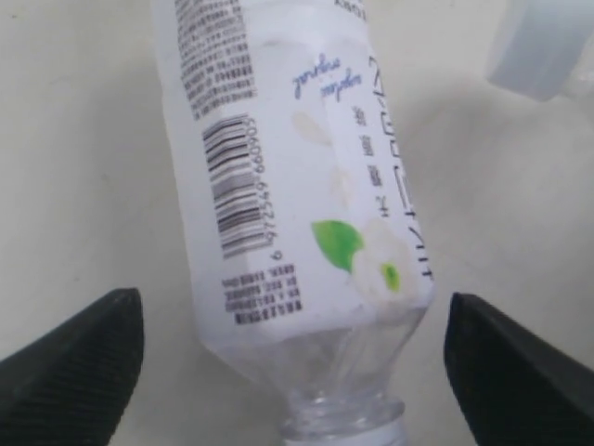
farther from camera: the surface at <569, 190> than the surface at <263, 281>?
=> yep
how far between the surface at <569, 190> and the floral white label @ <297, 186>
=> 113 mm or so.
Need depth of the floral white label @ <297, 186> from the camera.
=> Looks like 102 mm.
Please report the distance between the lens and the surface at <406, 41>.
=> Roughly 182 mm from the viewpoint.
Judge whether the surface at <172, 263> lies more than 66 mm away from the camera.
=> yep
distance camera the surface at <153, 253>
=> Estimated at 165 mm.
